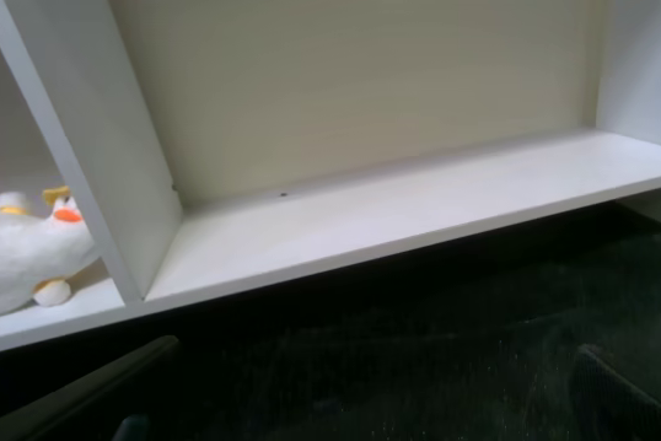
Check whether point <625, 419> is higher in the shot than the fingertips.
no
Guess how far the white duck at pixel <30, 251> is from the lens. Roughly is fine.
0.29 metres
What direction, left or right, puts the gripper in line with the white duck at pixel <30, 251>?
left
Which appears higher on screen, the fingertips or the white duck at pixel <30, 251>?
the white duck at pixel <30, 251>
